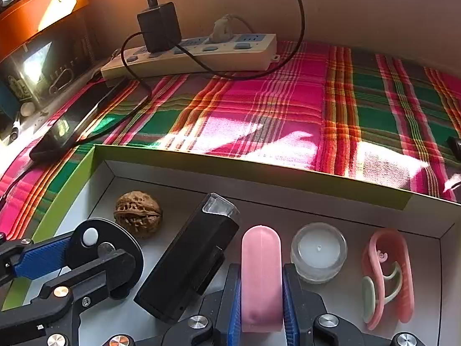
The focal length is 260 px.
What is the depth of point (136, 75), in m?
0.281
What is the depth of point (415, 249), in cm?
12.8
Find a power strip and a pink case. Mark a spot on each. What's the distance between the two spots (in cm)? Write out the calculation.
Power strip: pixel (248, 52), depth ≈ 24.7 cm
Pink case: pixel (261, 247), depth ≈ 11.2 cm
Difference in the image plane ≈ 18.8 cm
Depth difference = 24.7 − 11.2 = 13.5 cm
Total distance = √(difference in the image plane² + depth difference²) = √(18.8² + 13.5²) = 23.1 cm
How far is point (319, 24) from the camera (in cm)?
29.5
